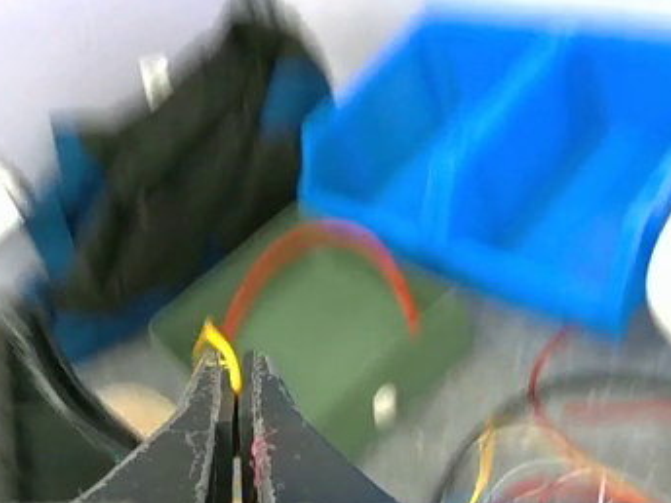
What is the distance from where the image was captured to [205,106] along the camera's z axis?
685 millimetres

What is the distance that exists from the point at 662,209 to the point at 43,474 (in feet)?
1.40

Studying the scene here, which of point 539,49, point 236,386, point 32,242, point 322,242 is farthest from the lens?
point 32,242

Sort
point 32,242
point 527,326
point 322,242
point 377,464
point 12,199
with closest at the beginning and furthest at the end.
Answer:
point 12,199, point 377,464, point 527,326, point 322,242, point 32,242

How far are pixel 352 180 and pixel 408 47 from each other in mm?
140

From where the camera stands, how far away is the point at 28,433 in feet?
0.88

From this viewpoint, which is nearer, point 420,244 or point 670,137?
point 420,244

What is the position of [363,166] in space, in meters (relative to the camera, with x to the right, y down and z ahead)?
(0.026, -0.082, 0.748)

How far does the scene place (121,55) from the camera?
80.5cm

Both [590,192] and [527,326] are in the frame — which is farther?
[590,192]

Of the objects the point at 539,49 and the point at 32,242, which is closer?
the point at 539,49

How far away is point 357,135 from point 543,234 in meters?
0.19

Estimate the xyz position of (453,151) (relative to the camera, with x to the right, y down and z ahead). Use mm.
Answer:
(90, -78, 605)

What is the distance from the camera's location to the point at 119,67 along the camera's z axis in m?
0.81

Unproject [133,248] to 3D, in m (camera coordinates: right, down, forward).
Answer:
(-0.175, -0.003, 0.647)

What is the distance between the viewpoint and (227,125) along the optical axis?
2.258ft

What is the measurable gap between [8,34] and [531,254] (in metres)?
0.52

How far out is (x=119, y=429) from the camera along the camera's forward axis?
0.31m

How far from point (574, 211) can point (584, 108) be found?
10.0 cm

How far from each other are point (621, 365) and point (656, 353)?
0.03 metres

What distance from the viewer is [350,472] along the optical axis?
0.291 ft

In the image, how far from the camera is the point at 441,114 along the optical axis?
0.81 m

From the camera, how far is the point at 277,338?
0.68 m
